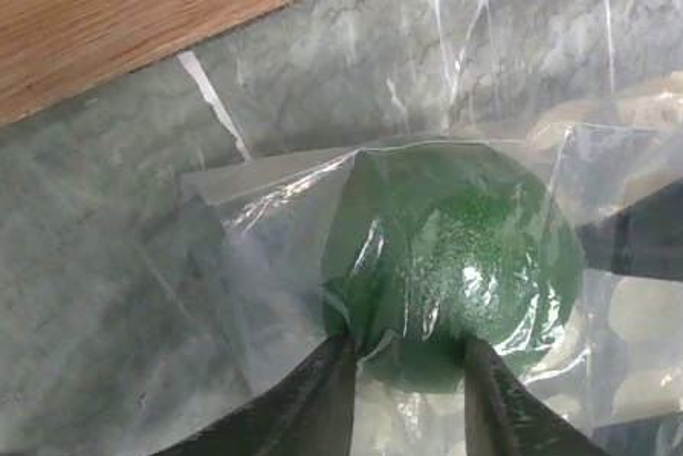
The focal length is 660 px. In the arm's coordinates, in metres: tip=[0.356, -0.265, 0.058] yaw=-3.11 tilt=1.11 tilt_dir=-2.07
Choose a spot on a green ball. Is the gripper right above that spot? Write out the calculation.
Green ball: at (451, 253)
Going straight down, the gripper lands at: (411, 350)
Error right in the image ≈ 0.006 m
Error up in the image ≈ 0.022 m
Image right, in the arm's axes = (cos(yaw), sin(yaw)) = (cos(-3.11), sin(-3.11)) = (-1.000, -0.032)
Image up, in the arm's axes = (-sin(yaw), cos(yaw)) = (0.032, -1.000)
Move = error right · image right + error up · image up = 0.006 · (-1.000, -0.032) + 0.022 · (0.032, -1.000) = (-0.005, -0.022) m
Target = tip + move = (0.356, -0.265) + (-0.005, -0.022) = (0.351, -0.287) m
Length of the move = √((-0.005)² + (-0.022)²) = 0.023 m
Lined up (within 0.02 m)? 0.023 ≥ 0.02, so no
